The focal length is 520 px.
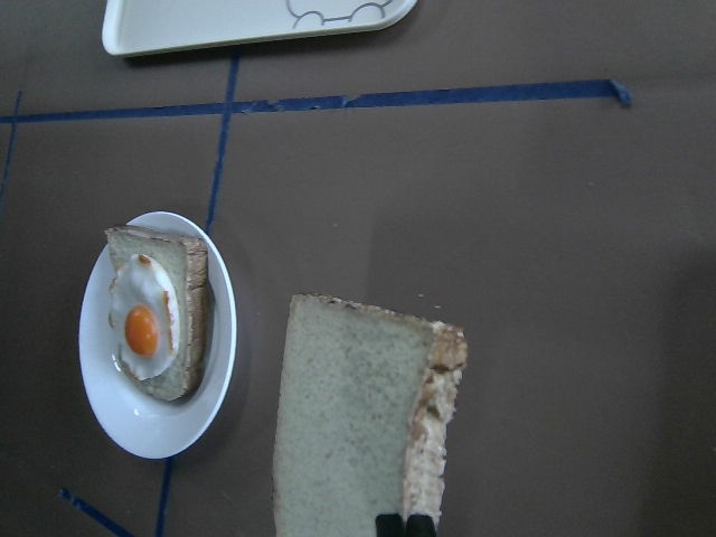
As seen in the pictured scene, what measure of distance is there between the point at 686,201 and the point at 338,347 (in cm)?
21.1

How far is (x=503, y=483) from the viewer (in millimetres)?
297

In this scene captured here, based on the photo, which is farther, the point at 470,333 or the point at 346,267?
the point at 346,267

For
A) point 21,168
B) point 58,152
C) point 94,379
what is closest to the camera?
point 94,379

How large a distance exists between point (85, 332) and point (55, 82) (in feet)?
1.123

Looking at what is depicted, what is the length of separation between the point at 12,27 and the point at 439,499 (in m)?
0.853

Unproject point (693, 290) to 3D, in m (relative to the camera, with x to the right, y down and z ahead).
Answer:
(0.167, 0.012, 0.259)

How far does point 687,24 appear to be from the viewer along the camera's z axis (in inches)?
10.75

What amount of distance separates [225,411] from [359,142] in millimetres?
237

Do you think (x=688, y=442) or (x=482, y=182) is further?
(x=482, y=182)

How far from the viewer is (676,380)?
10.19 inches

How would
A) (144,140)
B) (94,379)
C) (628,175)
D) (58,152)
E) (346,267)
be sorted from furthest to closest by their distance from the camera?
(58,152), (144,140), (94,379), (346,267), (628,175)

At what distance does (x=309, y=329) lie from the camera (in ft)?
0.565

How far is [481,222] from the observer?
322 millimetres

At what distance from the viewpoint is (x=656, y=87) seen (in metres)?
0.278

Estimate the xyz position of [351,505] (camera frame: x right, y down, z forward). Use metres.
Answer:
(-0.002, 0.070, 0.151)

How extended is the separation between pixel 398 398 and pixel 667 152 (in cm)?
22.0

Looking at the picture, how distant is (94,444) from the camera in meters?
0.506

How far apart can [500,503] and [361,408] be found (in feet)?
0.624

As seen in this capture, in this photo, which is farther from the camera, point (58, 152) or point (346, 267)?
point (58, 152)

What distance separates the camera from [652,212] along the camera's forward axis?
0.272m

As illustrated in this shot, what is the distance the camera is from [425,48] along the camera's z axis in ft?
1.168

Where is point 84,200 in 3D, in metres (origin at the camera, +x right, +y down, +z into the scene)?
(-0.299, -0.072, 0.562)
